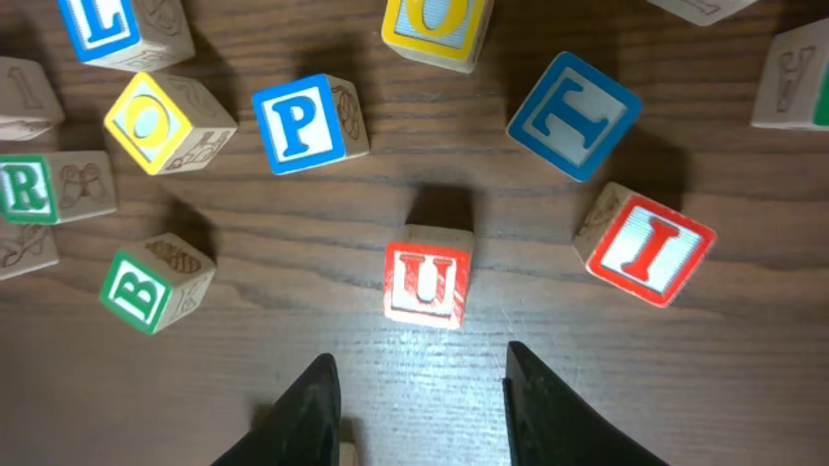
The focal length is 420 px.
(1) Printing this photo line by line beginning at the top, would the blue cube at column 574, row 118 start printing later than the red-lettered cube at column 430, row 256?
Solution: no
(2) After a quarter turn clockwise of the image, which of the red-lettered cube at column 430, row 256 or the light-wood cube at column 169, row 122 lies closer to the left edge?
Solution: the red-lettered cube
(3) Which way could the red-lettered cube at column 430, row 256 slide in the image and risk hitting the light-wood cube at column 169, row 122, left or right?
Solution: left
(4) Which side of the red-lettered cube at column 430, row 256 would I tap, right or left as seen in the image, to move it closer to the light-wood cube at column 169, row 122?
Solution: right
